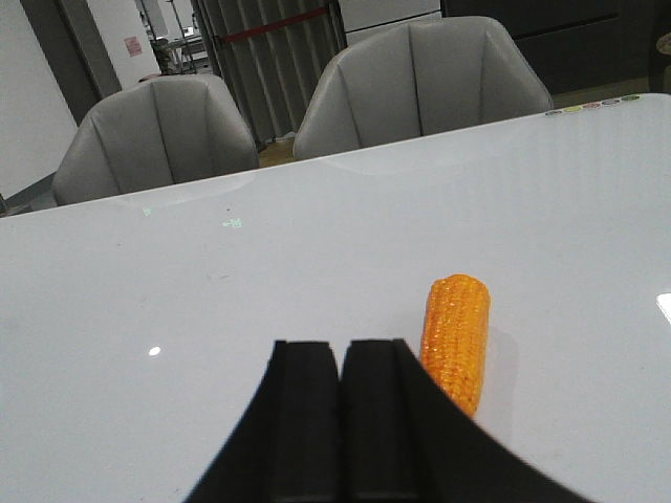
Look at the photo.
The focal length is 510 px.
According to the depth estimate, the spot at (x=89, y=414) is 16.6 in from the camera.
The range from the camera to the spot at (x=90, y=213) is 36.9 in.
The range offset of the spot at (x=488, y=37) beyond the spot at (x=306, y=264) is 14.9 in.
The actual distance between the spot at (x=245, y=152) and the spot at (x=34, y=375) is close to 27.9 in.
